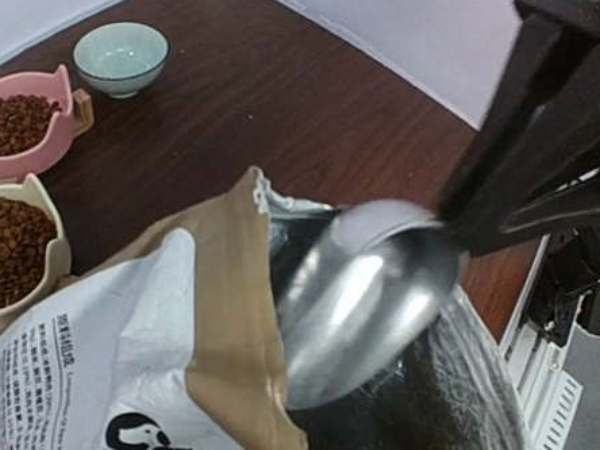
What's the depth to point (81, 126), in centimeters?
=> 46.1 cm
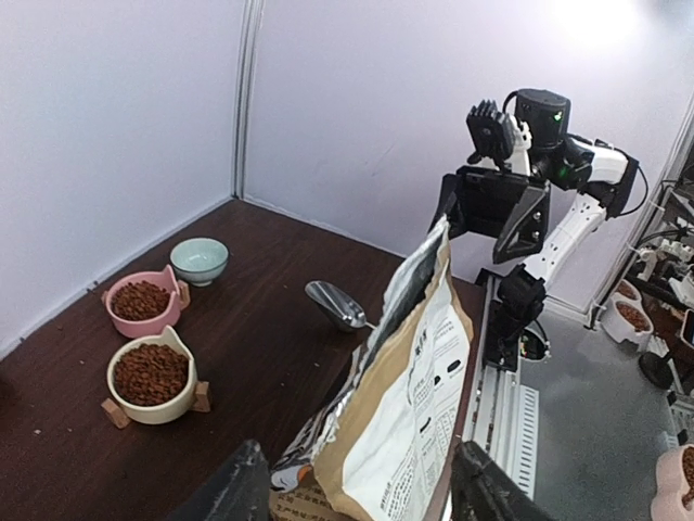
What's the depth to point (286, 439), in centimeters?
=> 44.6 cm
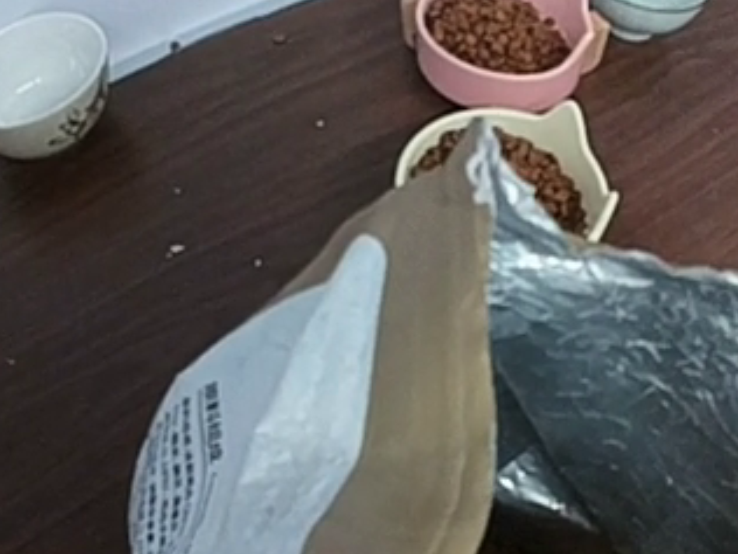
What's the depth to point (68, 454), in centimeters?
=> 41.8 cm
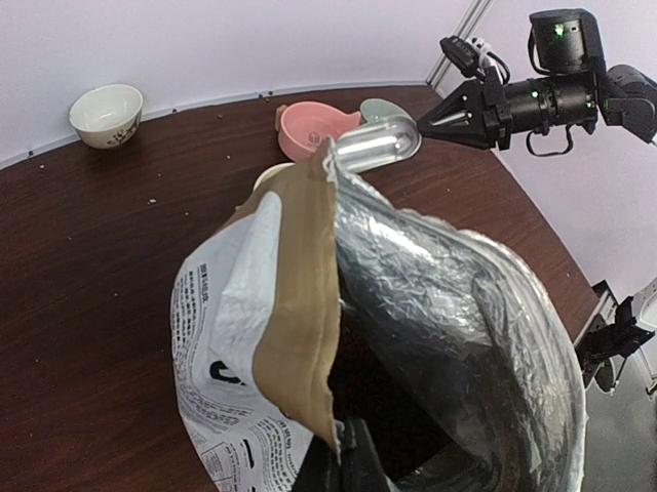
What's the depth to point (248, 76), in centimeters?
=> 57.4 cm
